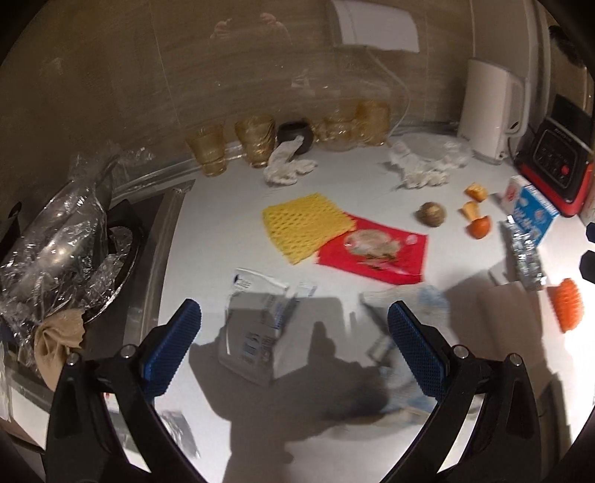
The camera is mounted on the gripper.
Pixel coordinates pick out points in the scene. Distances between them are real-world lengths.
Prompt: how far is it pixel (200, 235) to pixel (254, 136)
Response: Best guess: 7.8 inches.

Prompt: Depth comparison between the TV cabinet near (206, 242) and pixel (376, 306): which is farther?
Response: I can't tell, because I don't see any TV cabinet.

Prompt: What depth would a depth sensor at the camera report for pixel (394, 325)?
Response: It's about 4.0 inches away.

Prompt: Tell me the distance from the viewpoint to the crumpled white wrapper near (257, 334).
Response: The camera is 6.4 inches from the crumpled white wrapper near (257, 334).

